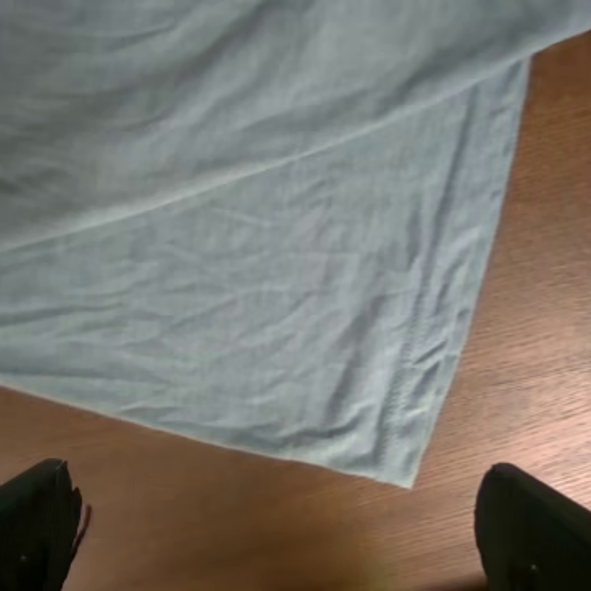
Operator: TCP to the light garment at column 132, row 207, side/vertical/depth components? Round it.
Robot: 7 cm left, 0 cm up, 19 cm forward
